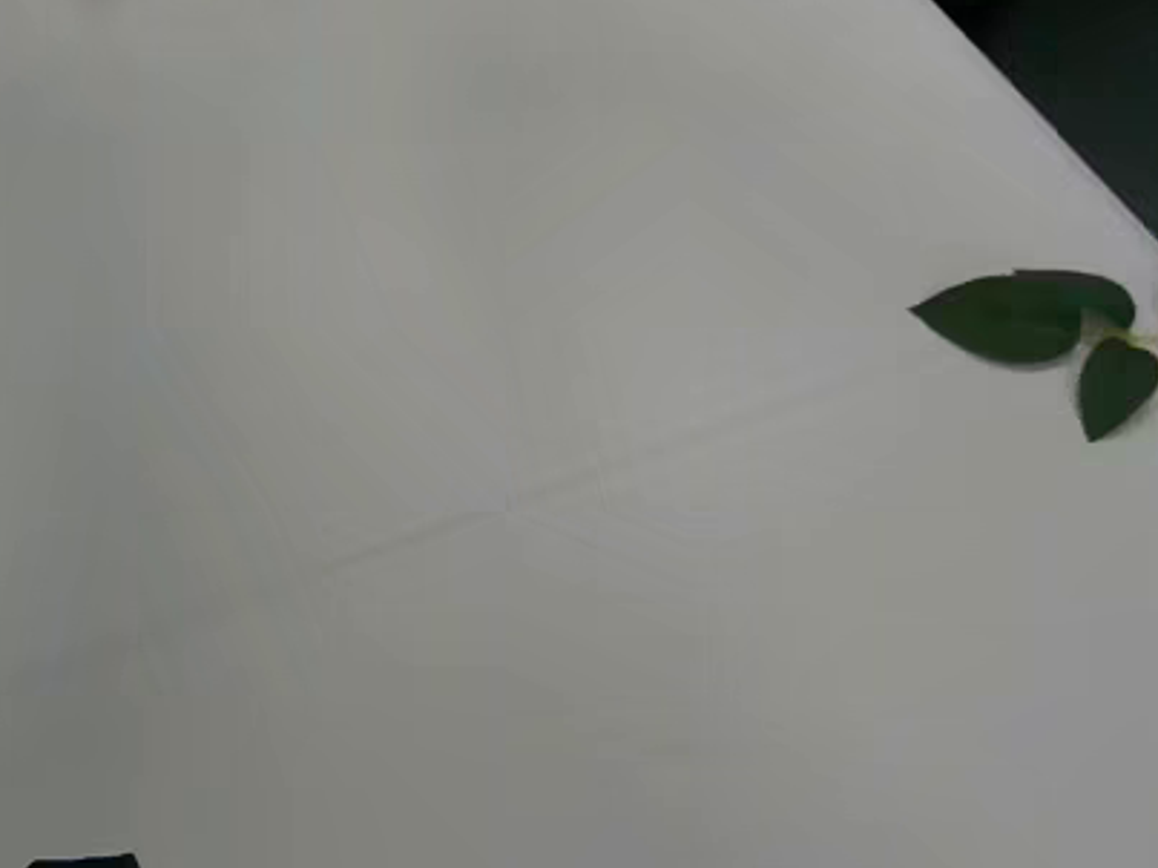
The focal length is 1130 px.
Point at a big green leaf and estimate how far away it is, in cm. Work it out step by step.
Pixel: (1116, 380)
Edge pixels: (1082, 378), (1138, 406)
Apparent span = sqrt((1138 - 1082)^2 + (406 - 378)^2) = 63 px
Real span ≈ 2.6 cm
Depth = focal length * real span / apparent span = 1130 * 2.6 / 63 = 46.6 cm
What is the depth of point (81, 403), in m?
0.46
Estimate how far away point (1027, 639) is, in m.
0.43
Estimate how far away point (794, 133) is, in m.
0.59
